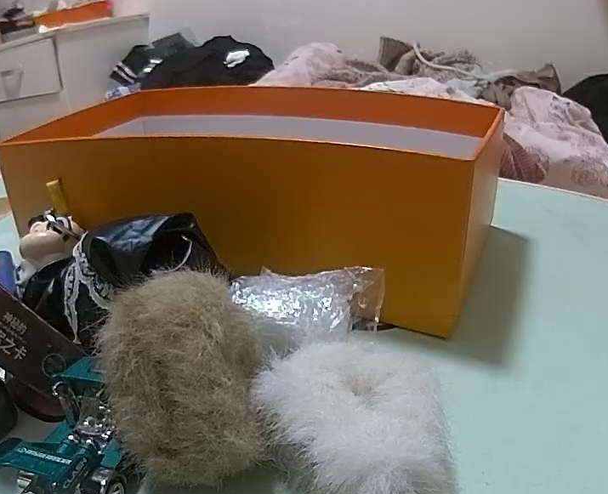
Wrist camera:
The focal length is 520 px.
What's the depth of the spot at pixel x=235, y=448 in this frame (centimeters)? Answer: Approx. 13.4 centimeters
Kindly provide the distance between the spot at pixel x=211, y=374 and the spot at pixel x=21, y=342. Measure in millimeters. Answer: Approx. 65 millimeters
